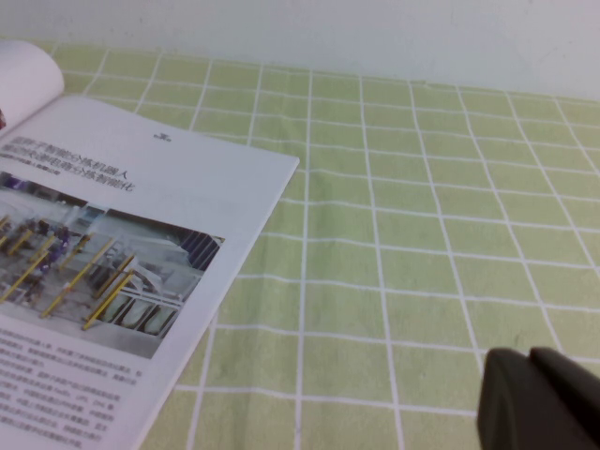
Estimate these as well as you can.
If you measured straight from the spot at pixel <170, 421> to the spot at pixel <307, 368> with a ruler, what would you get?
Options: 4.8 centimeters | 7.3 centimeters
7.3 centimeters
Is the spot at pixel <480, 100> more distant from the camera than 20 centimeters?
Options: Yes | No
Yes
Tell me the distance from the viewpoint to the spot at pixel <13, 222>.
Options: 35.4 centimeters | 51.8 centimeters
35.4 centimeters
